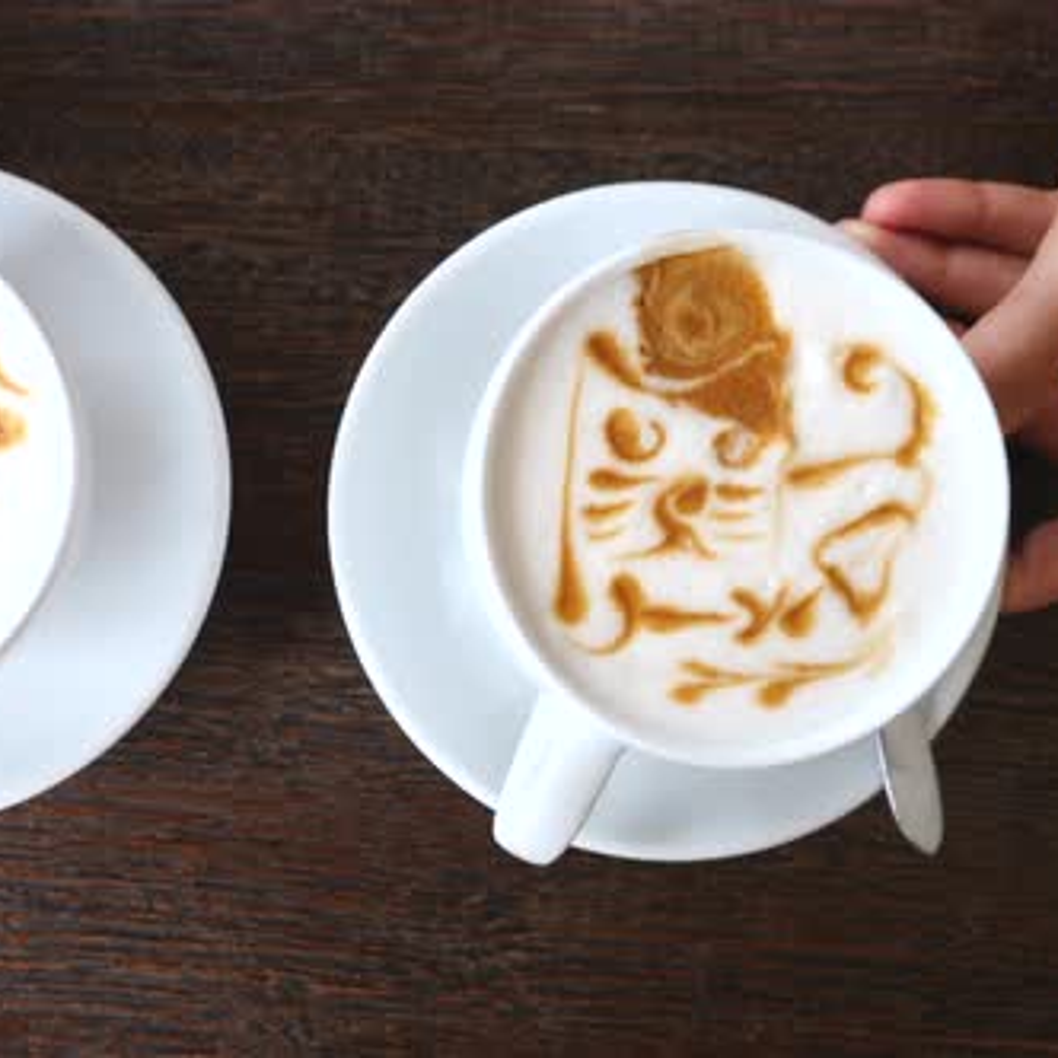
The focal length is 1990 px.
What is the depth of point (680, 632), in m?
0.409
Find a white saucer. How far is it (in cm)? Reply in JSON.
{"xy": [431, 568], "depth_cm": 45.2}
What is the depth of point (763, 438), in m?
0.410
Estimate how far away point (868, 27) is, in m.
0.485
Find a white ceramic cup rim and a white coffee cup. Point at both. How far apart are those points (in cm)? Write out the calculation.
White ceramic cup rim: pixel (501, 591), depth: about 40.3 cm
White coffee cup: pixel (603, 728), depth: about 39.9 cm
Offset in the image plane: about 3.4 cm
Depth offset = 40.3 - 39.9 = 0.4 cm
Straight-line distance = sqrt(offset in the image plane^2 + depth offset^2) = sqrt(3.4^2 + 0.4^2) = 3.4 cm
